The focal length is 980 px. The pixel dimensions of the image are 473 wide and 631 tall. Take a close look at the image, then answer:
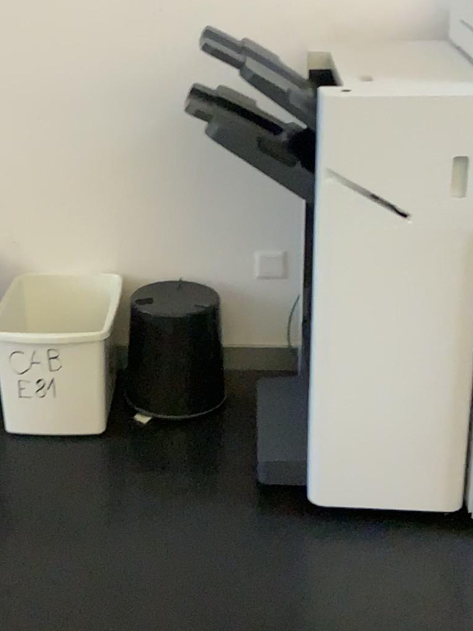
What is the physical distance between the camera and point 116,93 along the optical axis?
2637 mm

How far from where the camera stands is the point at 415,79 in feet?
6.60

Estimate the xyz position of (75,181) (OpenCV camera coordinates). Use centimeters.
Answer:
(-46, -38, 275)

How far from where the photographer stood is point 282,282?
9.50 feet

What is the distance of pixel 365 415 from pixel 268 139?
65 cm

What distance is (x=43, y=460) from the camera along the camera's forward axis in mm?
2558

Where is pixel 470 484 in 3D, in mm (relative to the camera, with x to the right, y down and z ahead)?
(520, 371, 2301)

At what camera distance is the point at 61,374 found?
2568 mm

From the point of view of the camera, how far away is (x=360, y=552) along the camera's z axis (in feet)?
7.38

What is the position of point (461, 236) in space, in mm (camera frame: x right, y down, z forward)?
(462, -165, 2051)

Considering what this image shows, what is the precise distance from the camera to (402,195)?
2008 millimetres

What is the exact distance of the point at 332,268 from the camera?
82.2 inches

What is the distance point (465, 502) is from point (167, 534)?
677mm

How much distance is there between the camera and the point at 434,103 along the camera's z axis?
191cm
